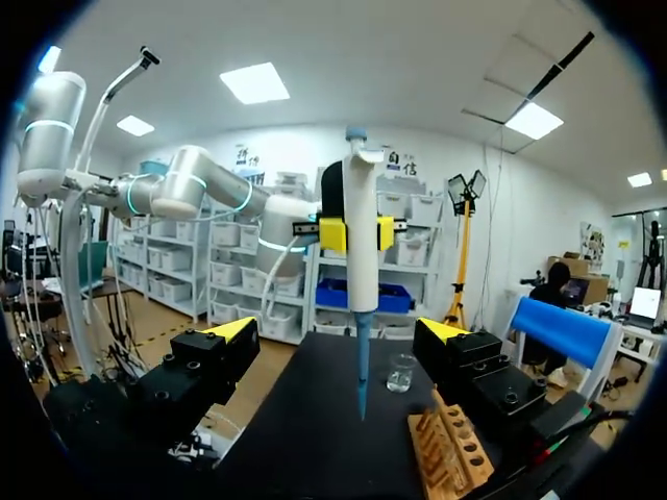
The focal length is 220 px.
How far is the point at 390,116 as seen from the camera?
2.23 meters

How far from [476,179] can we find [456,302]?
1.09m

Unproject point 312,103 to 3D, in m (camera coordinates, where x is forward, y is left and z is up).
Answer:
(2.139, 0.295, 1.592)

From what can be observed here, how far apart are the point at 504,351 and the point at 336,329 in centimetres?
189.0

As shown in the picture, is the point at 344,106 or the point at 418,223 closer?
the point at 418,223

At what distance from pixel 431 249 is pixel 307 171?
1.69m

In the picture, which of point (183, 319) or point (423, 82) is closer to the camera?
point (423, 82)

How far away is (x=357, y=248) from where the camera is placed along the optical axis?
159 mm

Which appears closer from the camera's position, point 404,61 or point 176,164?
point 176,164

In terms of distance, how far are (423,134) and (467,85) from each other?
1.03 metres

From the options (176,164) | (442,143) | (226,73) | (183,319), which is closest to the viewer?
(176,164)

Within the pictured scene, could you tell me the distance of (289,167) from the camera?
8.442 ft

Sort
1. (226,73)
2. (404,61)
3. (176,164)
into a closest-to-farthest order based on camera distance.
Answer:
(176,164) → (404,61) → (226,73)

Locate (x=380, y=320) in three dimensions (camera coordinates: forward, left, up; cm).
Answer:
(222.1, -45.9, -82.4)

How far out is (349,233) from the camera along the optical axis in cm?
16.2

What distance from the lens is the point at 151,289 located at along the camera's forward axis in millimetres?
2281

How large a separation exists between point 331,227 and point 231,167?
307.2 cm

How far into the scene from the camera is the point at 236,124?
2578 millimetres

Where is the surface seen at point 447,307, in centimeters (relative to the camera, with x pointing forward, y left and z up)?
(227.5, -128.5, -75.8)

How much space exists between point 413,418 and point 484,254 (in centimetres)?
252.8

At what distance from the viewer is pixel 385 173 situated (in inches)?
96.09

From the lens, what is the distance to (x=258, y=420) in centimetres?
29.1

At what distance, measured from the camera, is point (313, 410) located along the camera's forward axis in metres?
0.35
